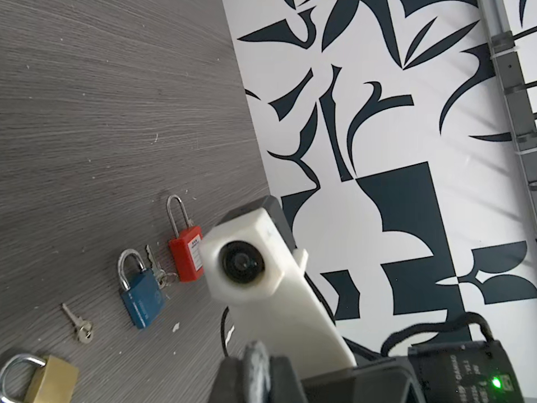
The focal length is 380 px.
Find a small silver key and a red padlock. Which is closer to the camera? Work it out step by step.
Small silver key: pixel (83, 327), depth ≈ 28.0 cm
Red padlock: pixel (184, 252), depth ≈ 40.0 cm
Comparison: 28.0 < 40.0
Answer: small silver key
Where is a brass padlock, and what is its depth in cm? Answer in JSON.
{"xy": [50, 393], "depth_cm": 24.0}
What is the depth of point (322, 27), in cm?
73.8
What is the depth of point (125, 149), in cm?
37.5
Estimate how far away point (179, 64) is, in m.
0.518
